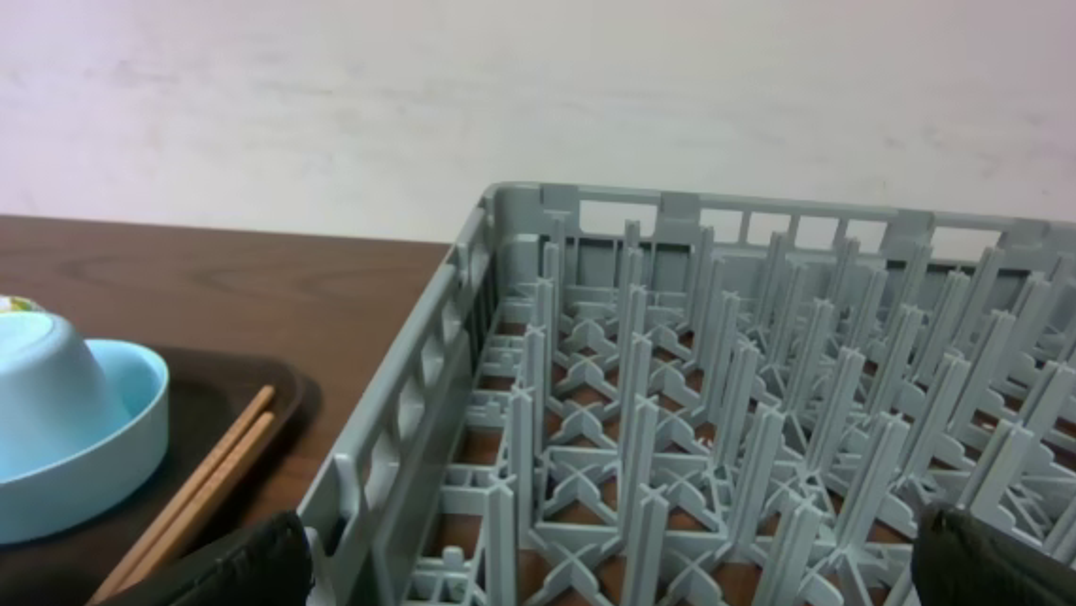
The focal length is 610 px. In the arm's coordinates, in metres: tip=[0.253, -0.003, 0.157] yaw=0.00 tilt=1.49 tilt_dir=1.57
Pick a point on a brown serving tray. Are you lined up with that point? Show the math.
Brown serving tray: pixel (57, 567)
Spot straight below the gripper: below the picture
Error right in the picture: about -0.236 m
Error up in the picture: about 0.120 m
Picture right, in the arm's axes = (cos(yaw), sin(yaw)) = (cos(0.00), sin(0.00)) = (1.000, 0.000)
Picture up, in the arm's axes = (-sin(yaw), cos(yaw)) = (0.000, 1.000)
Move = error right * picture right + error up * picture up = -0.236 * (1.000, 0.000) + 0.120 * (0.000, 1.000) = (-0.236, 0.120) m
New position = tip + move = (0.253, -0.003) + (-0.236, 0.120) = (0.017, 0.117) m
Distance to move = sqrt((-0.236)^2 + 0.120^2) = 0.265 m
Lined up (within 0.02 m)? 0.265 >= 0.02, so no
